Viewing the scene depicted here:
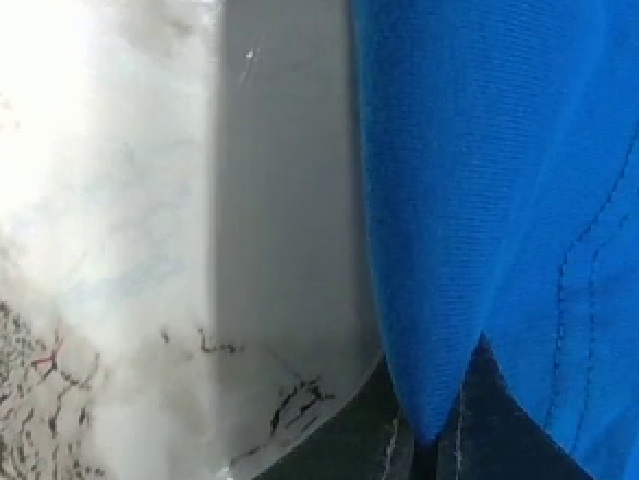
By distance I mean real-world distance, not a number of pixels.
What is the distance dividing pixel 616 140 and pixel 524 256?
0.031 m

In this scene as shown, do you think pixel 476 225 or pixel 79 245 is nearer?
pixel 476 225

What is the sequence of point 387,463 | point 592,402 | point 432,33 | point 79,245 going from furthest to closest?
point 592,402, point 79,245, point 432,33, point 387,463

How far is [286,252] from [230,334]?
1.8 cm

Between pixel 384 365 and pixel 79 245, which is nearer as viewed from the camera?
pixel 384 365

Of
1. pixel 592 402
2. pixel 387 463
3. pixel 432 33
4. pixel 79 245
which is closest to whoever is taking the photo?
pixel 387 463

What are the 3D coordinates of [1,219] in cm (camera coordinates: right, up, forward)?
(-5.0, 0.3, 14.7)

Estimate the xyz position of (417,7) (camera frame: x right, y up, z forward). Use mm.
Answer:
(14, 33, 119)

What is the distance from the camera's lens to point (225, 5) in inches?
5.88

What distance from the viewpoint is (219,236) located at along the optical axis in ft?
0.512

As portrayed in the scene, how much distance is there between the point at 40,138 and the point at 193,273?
0.108ft

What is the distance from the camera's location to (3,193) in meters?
0.147

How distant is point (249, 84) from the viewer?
0.153 m

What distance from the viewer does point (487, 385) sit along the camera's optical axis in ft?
0.369

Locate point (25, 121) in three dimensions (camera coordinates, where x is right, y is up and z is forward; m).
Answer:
(-0.046, 0.019, 0.145)

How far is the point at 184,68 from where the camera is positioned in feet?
0.491

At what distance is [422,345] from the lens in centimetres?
11.9

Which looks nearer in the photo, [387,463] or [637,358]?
[387,463]

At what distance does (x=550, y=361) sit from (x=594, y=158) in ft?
0.139

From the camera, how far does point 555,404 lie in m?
0.173

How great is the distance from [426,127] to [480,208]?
0.014m

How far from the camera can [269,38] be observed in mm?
152

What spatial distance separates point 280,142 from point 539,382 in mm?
71
